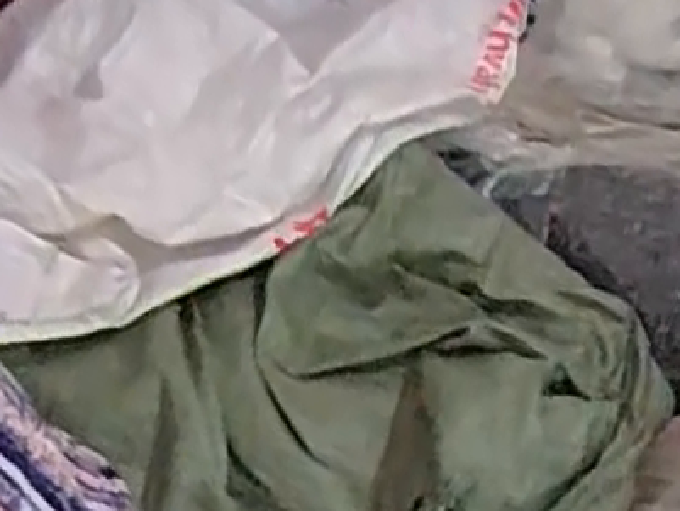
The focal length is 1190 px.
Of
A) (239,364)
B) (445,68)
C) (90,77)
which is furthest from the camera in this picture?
(445,68)

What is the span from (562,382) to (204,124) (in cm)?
37.6

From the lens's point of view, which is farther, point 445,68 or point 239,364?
point 445,68

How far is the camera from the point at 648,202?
1.120m

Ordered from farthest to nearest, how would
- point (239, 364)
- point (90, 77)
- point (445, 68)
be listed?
point (445, 68), point (90, 77), point (239, 364)

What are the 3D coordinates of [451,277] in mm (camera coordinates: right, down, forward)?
(95, 19, 1008)

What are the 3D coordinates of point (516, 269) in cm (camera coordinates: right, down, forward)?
(15.4, 1.2, 103.4)

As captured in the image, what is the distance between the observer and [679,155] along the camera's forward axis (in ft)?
4.581

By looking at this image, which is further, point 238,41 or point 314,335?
point 238,41

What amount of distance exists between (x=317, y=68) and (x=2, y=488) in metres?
0.826

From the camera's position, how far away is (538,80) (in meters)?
1.435

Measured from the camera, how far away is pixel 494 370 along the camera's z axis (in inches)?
35.61

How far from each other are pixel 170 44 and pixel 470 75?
1.101ft

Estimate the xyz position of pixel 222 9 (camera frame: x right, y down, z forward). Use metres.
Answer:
(-0.109, -0.229, 1.100)

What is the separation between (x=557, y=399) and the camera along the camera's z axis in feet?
2.929

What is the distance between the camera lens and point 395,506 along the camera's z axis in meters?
0.842

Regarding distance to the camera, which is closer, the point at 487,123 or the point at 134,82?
the point at 134,82

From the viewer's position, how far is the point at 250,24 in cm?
111.6

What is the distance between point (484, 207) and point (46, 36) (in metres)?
0.417

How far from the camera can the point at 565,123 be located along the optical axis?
1.462 m

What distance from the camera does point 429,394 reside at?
888 mm

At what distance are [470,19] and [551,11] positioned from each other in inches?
12.16

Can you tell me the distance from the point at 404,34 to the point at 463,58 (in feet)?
0.244
